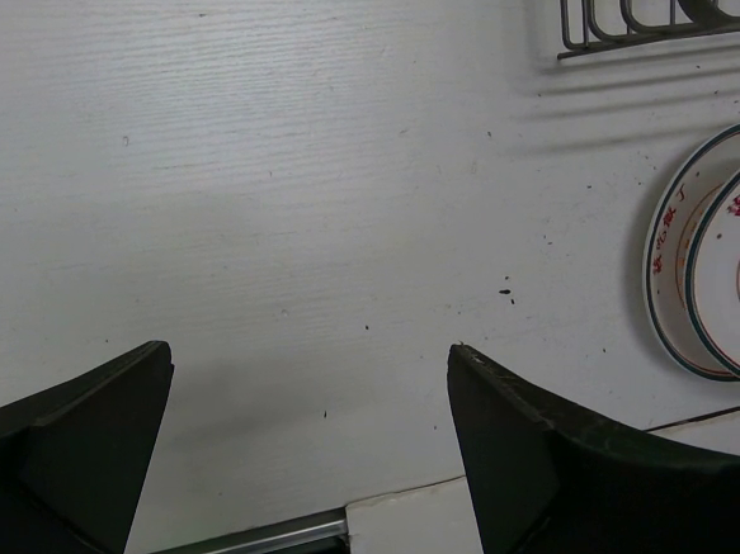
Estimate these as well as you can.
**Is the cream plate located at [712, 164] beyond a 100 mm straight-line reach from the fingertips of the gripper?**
yes

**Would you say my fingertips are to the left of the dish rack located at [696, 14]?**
yes

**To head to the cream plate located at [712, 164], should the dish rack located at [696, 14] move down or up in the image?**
down

